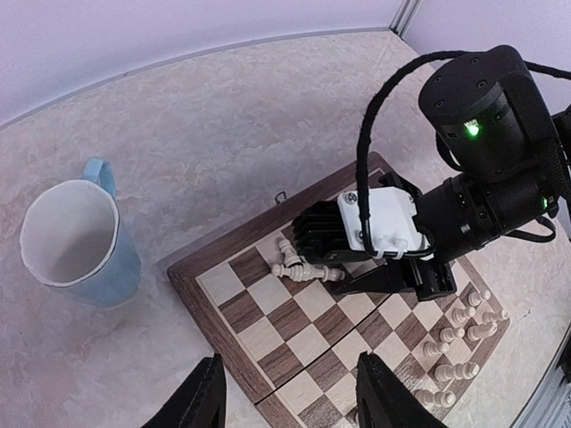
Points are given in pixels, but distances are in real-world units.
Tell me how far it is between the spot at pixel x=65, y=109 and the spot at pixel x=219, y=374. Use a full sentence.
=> Measured point to point, the spot at pixel x=65, y=109 and the spot at pixel x=219, y=374 are 448 mm apart.
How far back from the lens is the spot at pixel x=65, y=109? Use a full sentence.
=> The camera sees the spot at pixel x=65, y=109 at a depth of 359 mm.
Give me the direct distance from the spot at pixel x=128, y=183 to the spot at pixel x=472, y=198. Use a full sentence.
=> The estimated distance from the spot at pixel x=472, y=198 to the spot at pixel x=128, y=183 is 337 mm.
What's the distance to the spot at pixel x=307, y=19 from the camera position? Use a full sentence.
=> The spot at pixel x=307, y=19 appears at a camera distance of 550 mm.
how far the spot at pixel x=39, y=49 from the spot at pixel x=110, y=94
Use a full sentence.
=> The distance separating the spot at pixel x=39, y=49 and the spot at pixel x=110, y=94 is roughly 137 mm.
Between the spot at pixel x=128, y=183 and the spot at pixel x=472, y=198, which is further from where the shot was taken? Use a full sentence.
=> Comparing the spot at pixel x=128, y=183 and the spot at pixel x=472, y=198, the more distant object is the spot at pixel x=128, y=183.
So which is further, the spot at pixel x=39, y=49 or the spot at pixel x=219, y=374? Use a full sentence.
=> Comparing how far the spot at pixel x=39, y=49 and the spot at pixel x=219, y=374 are from the camera, the farther is the spot at pixel x=39, y=49.
